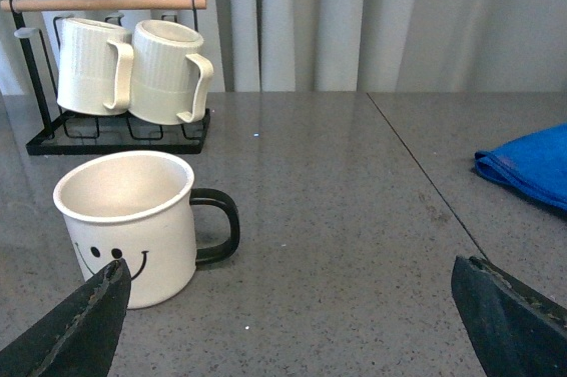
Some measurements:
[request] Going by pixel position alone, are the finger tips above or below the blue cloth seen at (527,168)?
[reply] below
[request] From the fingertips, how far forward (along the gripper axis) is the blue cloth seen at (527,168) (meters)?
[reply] 0.300m
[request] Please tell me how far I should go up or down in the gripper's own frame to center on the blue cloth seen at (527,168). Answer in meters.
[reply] down 0.135m
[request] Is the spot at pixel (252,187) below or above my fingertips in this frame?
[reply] above
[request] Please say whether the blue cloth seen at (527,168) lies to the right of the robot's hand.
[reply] yes
